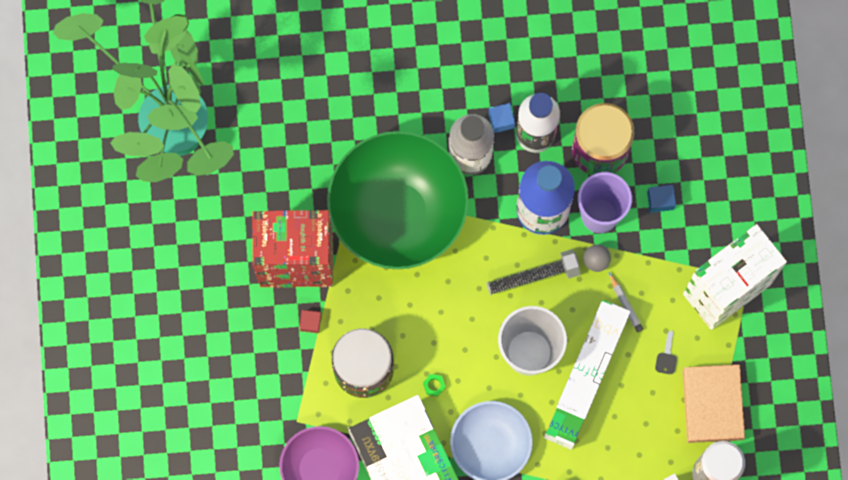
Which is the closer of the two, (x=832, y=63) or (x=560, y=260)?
(x=560, y=260)

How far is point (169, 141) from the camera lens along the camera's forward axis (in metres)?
3.516

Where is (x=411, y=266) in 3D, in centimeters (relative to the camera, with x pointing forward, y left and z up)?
(349.3, 1.6, -3.4)

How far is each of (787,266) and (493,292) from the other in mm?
384

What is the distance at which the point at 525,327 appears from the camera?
3.524 metres

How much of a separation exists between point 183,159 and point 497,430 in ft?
1.779

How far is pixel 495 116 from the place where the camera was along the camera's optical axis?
3.576 meters

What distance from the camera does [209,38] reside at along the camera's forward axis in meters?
3.625

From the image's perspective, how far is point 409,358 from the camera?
354.2 centimetres

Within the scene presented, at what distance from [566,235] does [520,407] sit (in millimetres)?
233

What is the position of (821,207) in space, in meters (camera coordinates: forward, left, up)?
(4.444, -0.642, 0.053)

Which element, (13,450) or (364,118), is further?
(13,450)

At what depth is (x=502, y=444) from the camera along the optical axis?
3517 millimetres

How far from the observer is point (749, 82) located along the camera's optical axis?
3613 millimetres

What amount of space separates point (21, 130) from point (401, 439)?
1.261 metres

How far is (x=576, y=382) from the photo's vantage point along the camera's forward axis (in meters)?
3.491

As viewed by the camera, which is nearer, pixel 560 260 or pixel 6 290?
pixel 560 260

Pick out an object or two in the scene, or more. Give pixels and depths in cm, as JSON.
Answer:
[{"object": "cube", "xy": [501, 118], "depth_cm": 357.5}, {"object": "bowl", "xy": [491, 441], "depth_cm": 351.7}]
